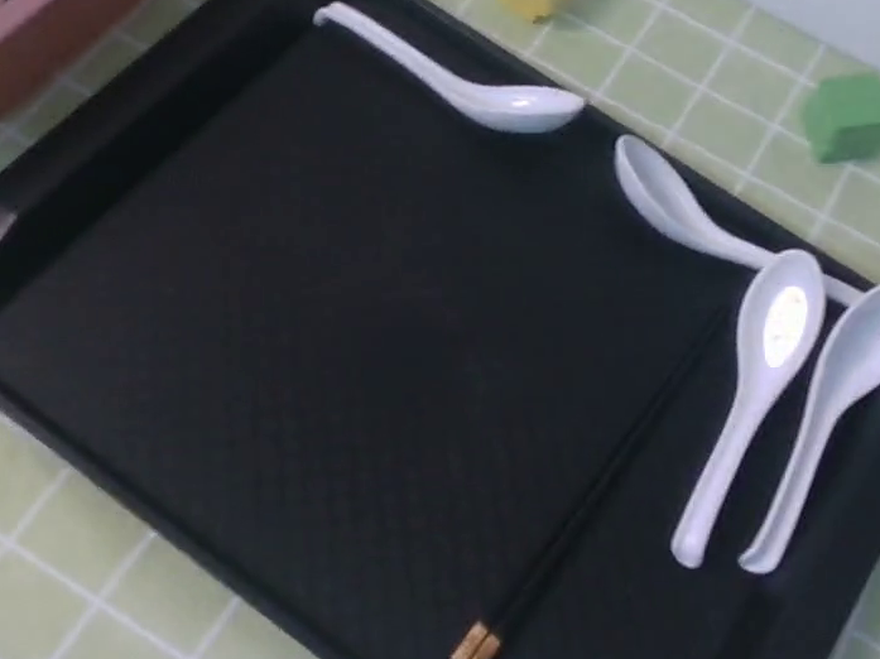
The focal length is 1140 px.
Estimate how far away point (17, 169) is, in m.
0.54
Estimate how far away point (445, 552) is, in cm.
49.1
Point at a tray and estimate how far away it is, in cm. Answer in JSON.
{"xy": [328, 309], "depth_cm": 53.6}
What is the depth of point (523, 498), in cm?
50.6
